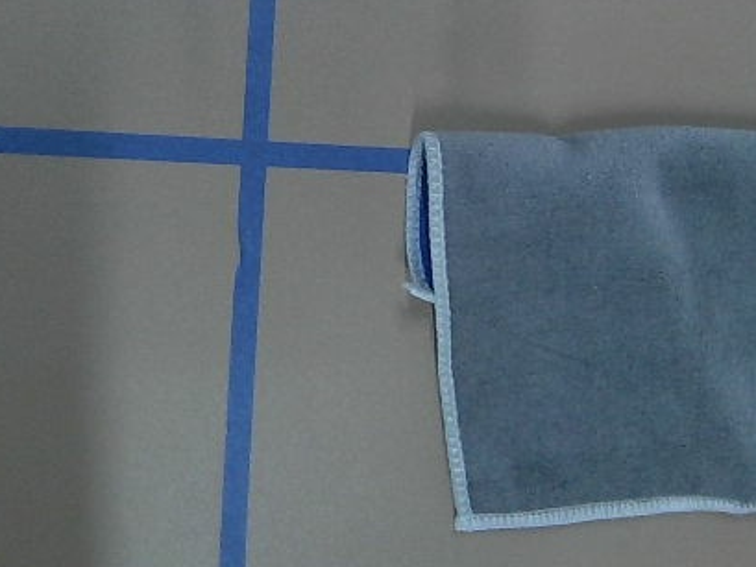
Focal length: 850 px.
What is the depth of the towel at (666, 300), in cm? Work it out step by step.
Real span ≈ 15.7 cm
Edges: (662, 127), (672, 509)
Span in the image = √((672 − 662)² + (509 − 127)²) = 382 px
Distance = focal length × real span ÷ span in the image = 850 × 15.7 ÷ 382 = 34.9 cm
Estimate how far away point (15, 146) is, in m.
0.32
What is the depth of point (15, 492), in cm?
32.3
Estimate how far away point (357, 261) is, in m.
0.34
